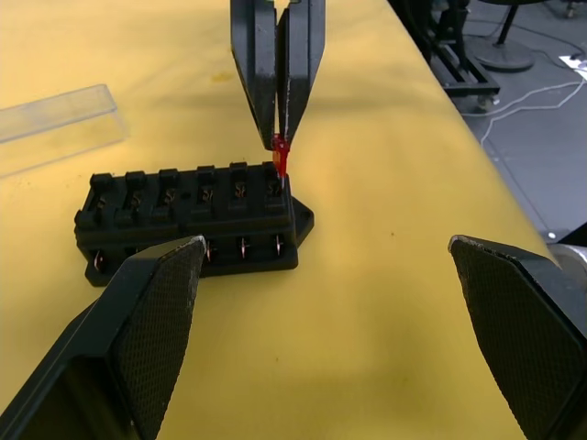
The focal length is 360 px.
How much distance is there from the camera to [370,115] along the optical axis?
0.235m

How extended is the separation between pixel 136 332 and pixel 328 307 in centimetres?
9.6

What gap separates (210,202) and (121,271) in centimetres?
8.0

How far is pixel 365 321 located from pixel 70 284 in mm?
127

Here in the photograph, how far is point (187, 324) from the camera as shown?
88mm

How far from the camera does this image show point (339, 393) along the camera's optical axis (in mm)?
124

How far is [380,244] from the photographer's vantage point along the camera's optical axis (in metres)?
0.167

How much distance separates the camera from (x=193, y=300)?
0.309 ft

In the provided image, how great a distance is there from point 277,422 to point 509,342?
0.257ft

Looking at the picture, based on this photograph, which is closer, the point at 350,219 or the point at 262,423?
the point at 262,423

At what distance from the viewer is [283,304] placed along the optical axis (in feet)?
0.485

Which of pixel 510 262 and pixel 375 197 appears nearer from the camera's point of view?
pixel 510 262

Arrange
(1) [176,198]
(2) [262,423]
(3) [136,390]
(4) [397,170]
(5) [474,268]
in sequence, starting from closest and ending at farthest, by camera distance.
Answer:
(3) [136,390]
(5) [474,268]
(2) [262,423]
(1) [176,198]
(4) [397,170]

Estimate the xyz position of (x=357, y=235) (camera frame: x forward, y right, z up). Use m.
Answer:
(0.171, 0.030, -0.007)

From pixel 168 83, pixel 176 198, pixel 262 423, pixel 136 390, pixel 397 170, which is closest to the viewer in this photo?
pixel 136 390

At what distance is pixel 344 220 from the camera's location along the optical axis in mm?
177

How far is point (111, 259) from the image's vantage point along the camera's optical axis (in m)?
0.151

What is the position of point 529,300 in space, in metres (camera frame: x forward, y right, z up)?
(0.068, 0.046, -0.016)

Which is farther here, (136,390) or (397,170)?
(397,170)

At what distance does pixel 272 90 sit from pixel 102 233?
87 mm

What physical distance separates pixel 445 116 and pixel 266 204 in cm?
15.7

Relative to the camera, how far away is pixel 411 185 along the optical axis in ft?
0.633

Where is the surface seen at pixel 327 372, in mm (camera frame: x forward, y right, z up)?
(129, 13, -55)
